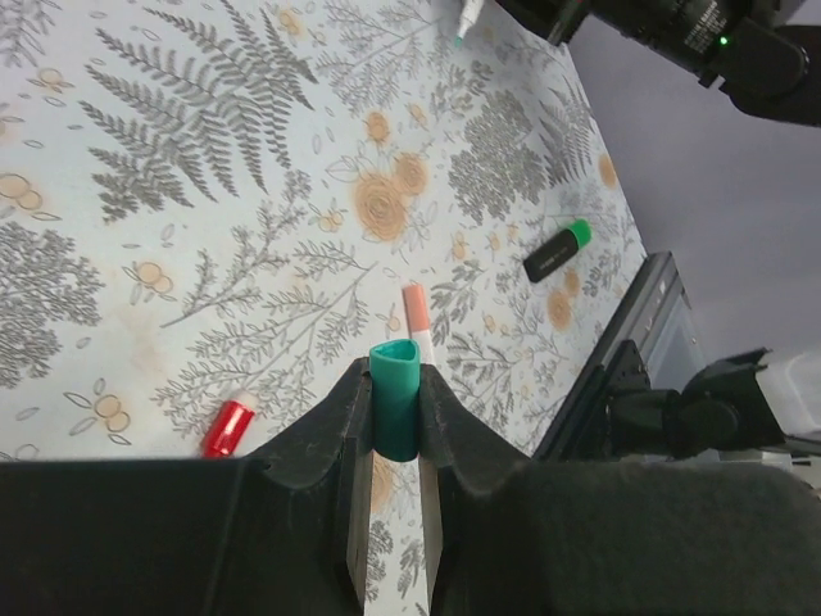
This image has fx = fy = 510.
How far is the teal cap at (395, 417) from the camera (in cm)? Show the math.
Real size ≈ 3.1 cm
Endpoints: (395, 340), (395, 461)
Apparent size = 461 − 340 = 121 px
Distance from the camera = focal length × real size ÷ apparent size = 510 × 3.1 ÷ 121 = 13.1 cm
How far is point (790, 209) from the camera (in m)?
0.563
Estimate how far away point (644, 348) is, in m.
0.585
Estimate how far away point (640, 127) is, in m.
0.601
